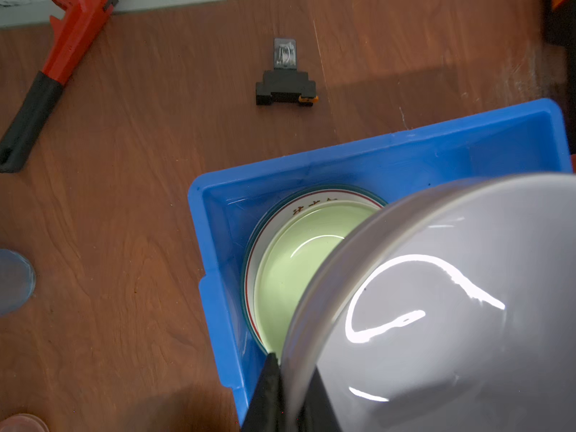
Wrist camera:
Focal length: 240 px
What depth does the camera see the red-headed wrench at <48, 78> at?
Maybe 273 mm.
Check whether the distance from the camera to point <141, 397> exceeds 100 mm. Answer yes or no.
Yes.
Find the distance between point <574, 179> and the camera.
71 mm.
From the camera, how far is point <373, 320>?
Roughly 121 mm.
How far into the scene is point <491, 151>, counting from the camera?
Point <491, 151> sits about 302 mm away.
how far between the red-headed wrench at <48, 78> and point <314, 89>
Looks like 295 mm.
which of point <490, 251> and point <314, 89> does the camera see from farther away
I'd go with point <314, 89>.
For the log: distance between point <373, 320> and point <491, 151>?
Straight line: 304 mm.
